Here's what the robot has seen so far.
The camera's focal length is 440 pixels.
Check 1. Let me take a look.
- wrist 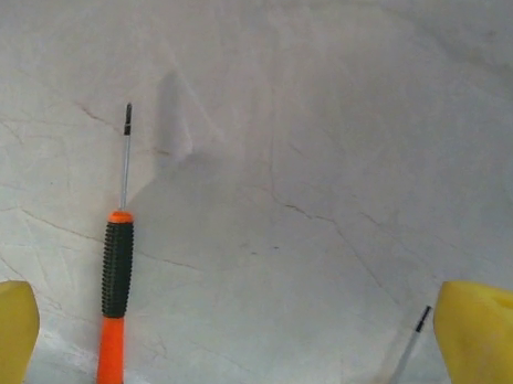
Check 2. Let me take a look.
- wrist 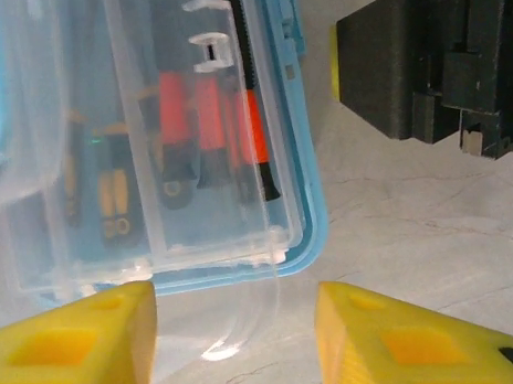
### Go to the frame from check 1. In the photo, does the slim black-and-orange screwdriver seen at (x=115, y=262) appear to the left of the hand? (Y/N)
Y

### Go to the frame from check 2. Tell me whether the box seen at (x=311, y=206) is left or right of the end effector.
right

